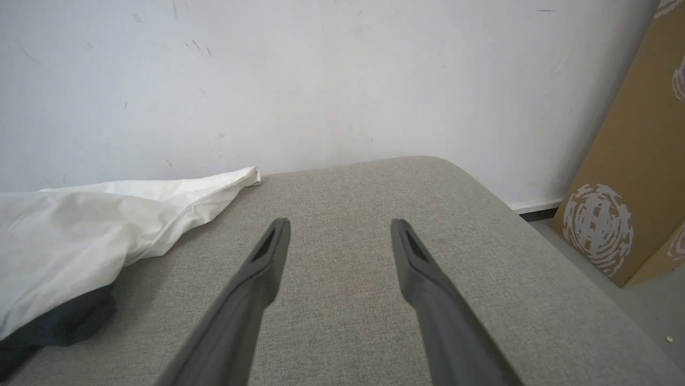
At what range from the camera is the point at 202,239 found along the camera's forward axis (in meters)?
0.316

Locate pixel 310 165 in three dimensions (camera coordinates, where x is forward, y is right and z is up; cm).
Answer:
(60.6, -7.1, 6.0)

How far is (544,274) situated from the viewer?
27.1cm

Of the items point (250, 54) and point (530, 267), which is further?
point (250, 54)

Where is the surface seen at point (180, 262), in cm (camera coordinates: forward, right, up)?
(28.6, -17.6, -7.8)

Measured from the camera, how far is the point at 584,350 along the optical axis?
0.208m

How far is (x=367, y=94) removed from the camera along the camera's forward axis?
53.5 centimetres

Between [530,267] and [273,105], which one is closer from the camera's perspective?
[530,267]

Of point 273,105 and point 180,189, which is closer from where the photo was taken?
point 180,189

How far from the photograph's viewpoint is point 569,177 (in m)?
0.757

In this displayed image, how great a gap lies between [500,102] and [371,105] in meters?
0.300

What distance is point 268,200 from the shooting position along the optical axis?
38.5 cm

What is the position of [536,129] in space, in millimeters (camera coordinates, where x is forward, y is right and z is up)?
(644, 487, 155)

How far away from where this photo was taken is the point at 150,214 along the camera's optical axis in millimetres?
299

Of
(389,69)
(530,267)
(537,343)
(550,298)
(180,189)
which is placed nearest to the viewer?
(537,343)

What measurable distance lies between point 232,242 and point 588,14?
77.8 cm

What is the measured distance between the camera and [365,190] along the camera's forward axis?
0.400 meters

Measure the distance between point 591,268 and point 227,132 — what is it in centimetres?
95.7

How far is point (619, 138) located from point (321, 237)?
733 mm

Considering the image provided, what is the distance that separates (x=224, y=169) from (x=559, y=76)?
2.542 feet

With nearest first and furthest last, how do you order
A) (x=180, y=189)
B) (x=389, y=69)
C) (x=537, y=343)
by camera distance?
(x=537, y=343) < (x=180, y=189) < (x=389, y=69)

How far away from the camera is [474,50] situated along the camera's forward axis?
1.692 feet

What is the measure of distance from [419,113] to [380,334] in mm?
480
